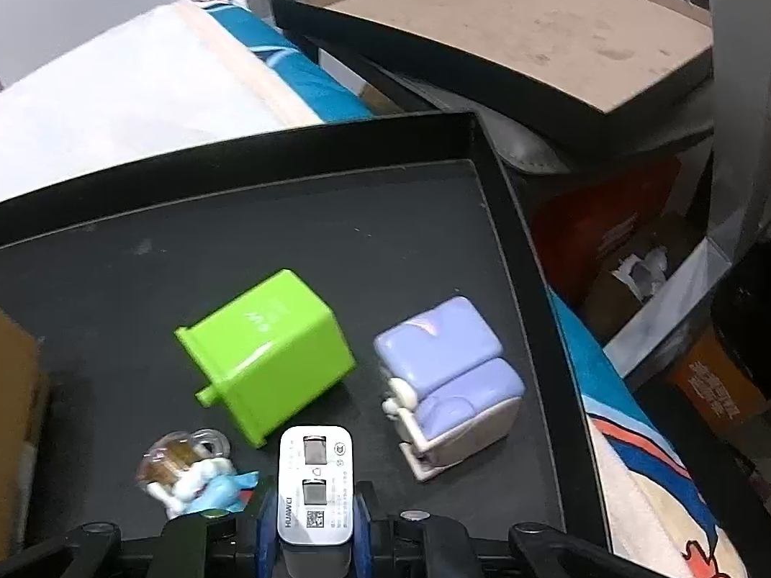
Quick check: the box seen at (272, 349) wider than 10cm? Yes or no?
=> No
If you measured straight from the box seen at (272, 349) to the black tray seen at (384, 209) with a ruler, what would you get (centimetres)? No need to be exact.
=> 12cm
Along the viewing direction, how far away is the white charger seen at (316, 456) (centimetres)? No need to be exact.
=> 13cm
